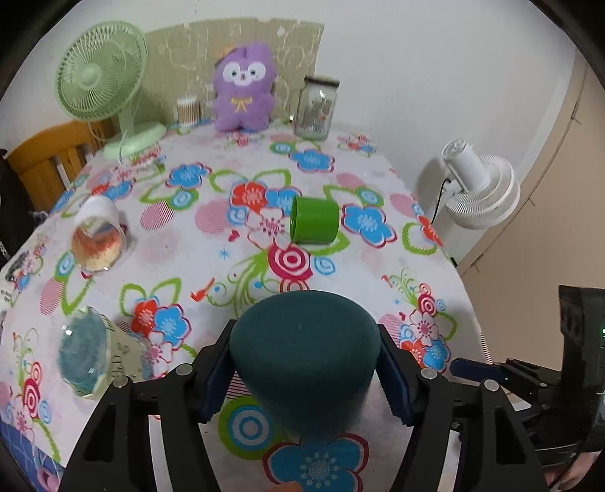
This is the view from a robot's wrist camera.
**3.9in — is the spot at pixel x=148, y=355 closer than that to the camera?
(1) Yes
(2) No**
(2)

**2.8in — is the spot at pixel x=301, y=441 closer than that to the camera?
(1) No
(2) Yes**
(1)

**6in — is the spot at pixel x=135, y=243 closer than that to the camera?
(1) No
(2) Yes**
(1)

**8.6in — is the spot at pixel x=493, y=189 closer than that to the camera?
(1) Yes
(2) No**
(2)

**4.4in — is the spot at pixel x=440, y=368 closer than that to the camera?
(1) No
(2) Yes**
(1)

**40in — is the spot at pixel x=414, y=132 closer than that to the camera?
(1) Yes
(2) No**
(1)

